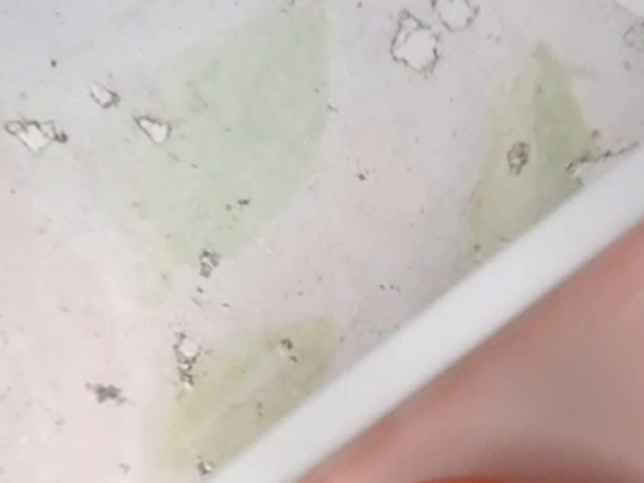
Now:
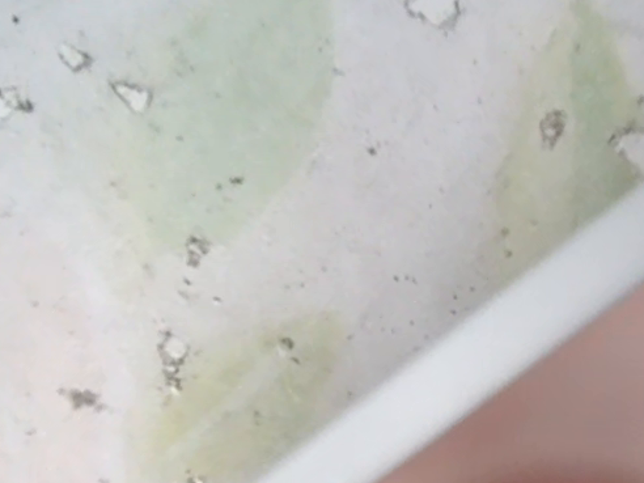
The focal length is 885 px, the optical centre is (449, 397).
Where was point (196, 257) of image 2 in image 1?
[208, 268]
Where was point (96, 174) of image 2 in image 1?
[121, 196]
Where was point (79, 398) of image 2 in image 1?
[103, 392]
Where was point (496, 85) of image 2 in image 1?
[470, 120]
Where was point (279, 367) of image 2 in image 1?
[279, 365]
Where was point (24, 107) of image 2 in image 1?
[59, 139]
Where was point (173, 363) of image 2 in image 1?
[187, 361]
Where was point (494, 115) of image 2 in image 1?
[468, 146]
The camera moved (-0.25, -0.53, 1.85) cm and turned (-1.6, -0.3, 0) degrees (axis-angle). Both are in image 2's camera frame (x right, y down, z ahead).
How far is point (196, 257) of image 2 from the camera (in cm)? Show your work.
In image 1: (208, 268)
Lens distortion: small, but non-square pixels can throw off triangulation
Depth ≈ 13.3 cm
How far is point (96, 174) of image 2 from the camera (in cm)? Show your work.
In image 1: (121, 196)
Lens distortion: small, but non-square pixels can throw off triangulation
Depth ≈ 13.2 cm
